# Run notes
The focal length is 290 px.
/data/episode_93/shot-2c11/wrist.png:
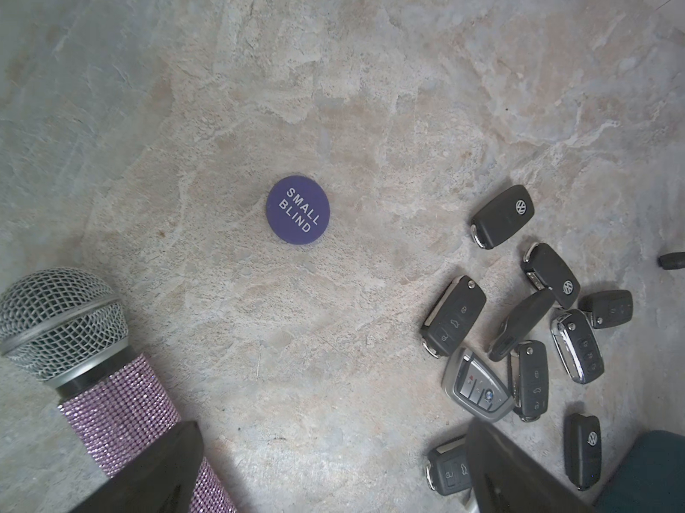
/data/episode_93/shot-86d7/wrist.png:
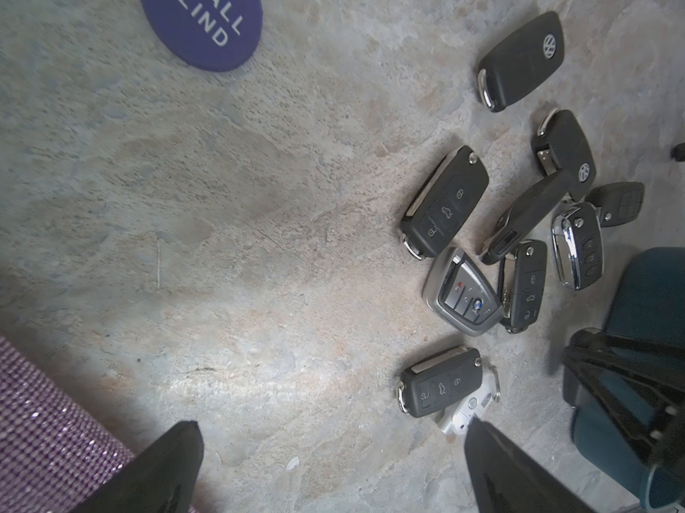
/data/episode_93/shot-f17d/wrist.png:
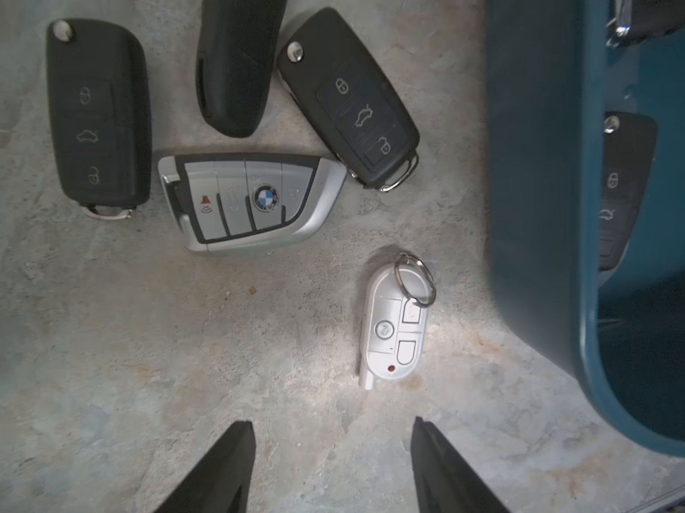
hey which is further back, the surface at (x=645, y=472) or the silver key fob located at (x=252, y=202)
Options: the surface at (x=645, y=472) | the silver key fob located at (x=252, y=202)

the surface at (x=645, y=472)

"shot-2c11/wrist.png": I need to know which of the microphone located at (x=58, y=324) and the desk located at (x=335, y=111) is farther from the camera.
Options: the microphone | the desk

the desk

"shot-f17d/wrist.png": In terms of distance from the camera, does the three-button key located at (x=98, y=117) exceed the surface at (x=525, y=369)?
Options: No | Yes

No

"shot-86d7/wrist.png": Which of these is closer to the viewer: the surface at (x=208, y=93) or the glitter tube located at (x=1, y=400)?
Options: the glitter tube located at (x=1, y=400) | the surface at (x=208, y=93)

the glitter tube located at (x=1, y=400)

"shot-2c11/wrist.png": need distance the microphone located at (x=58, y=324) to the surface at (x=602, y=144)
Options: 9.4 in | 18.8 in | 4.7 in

18.8 in

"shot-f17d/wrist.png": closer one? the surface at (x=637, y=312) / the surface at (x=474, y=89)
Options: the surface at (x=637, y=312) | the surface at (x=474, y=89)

the surface at (x=474, y=89)

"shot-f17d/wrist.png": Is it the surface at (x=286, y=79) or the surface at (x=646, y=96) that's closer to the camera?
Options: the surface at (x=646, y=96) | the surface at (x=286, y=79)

the surface at (x=286, y=79)

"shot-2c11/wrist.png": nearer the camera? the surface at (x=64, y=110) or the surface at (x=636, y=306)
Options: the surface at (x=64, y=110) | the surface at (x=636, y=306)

the surface at (x=64, y=110)

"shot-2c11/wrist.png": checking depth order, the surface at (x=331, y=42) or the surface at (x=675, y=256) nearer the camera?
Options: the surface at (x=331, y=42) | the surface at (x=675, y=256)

the surface at (x=331, y=42)

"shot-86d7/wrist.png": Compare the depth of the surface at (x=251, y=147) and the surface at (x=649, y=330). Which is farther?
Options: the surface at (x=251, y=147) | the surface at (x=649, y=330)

the surface at (x=649, y=330)

